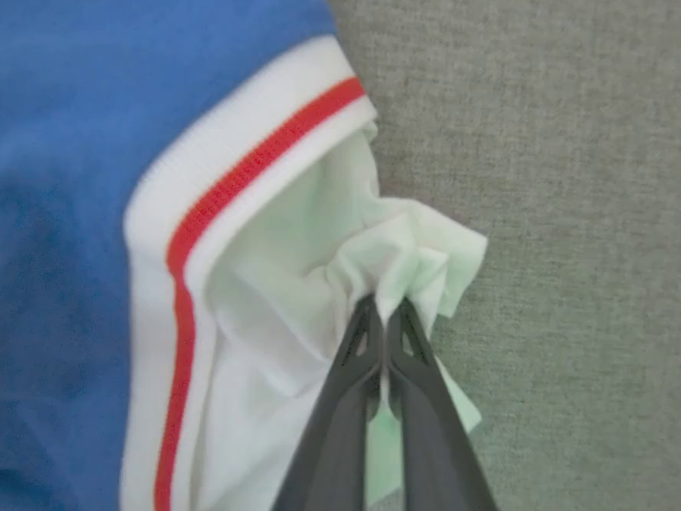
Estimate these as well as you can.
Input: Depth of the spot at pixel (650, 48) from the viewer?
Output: approximately 8.8 centimeters
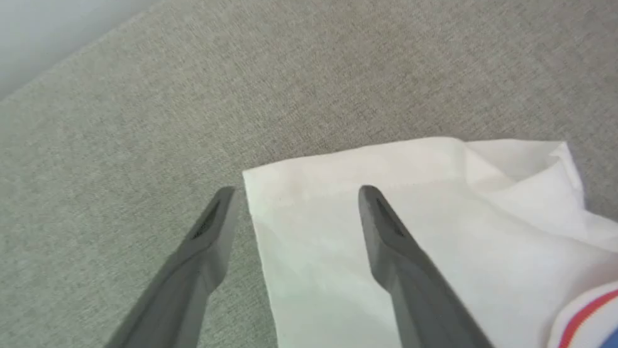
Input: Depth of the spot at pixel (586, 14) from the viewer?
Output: approximately 13.7 centimeters
